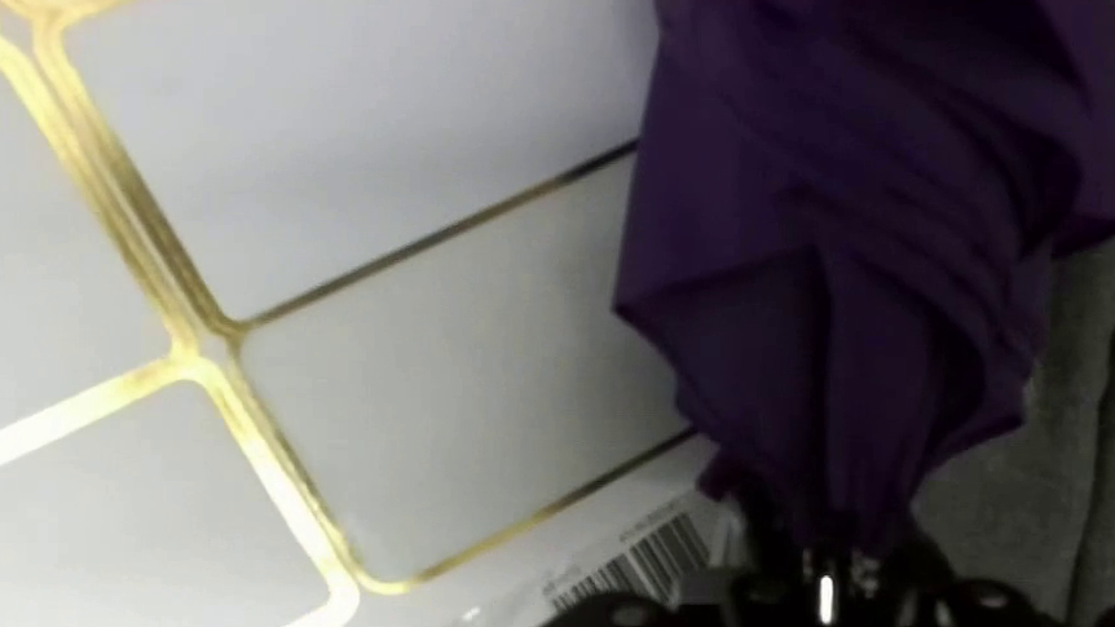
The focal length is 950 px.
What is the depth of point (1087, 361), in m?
0.205
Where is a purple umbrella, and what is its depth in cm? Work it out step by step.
Pixel: (866, 217)
Opposite edges: (618, 269), (1052, 269)
Apparent span = 1052 - 618 = 434 px
True span ≈ 6.8 cm
Depth = focal length × true span / apparent span = 950 × 6.8 / 434 = 14.9 cm
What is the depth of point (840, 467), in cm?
14.2
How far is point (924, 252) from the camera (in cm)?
13.6
